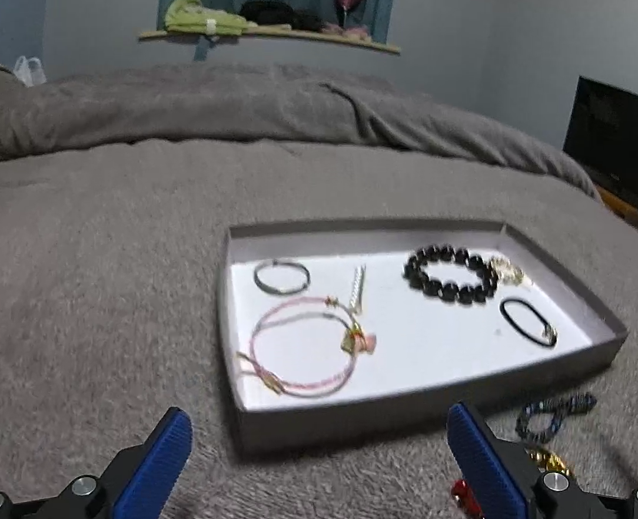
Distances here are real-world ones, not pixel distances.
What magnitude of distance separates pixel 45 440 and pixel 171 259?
18.8cm

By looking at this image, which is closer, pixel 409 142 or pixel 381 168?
pixel 381 168

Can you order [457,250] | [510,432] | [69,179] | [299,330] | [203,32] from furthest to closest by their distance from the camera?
[203,32], [69,179], [457,250], [299,330], [510,432]

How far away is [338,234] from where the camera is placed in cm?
32.2

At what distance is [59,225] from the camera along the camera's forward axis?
0.341 meters

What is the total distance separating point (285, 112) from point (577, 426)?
0.706 meters

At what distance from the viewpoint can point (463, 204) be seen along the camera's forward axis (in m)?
0.503

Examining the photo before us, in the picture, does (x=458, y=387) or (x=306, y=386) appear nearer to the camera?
(x=458, y=387)

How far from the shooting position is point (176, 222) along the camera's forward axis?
14.16 inches

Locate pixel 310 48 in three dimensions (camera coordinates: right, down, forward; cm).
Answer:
(-5.4, -133.6, 201.4)

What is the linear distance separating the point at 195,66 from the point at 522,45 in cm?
201.2

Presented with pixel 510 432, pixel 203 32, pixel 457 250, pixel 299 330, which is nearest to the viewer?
pixel 510 432

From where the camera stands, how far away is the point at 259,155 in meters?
0.606

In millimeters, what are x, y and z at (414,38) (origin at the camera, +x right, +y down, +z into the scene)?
(623, -1518, 2075)

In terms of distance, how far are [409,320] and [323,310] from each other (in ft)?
0.207

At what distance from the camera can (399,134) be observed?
738 mm

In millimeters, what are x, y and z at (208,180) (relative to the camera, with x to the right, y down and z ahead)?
(-151, -112, 481)

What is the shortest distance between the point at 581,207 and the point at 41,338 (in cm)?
92.9

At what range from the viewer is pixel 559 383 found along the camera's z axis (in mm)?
200

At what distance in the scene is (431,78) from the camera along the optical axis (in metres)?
2.238

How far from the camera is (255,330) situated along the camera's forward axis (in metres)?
0.233

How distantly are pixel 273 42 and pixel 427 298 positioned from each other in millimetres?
2187

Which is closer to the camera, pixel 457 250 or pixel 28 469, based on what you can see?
pixel 28 469
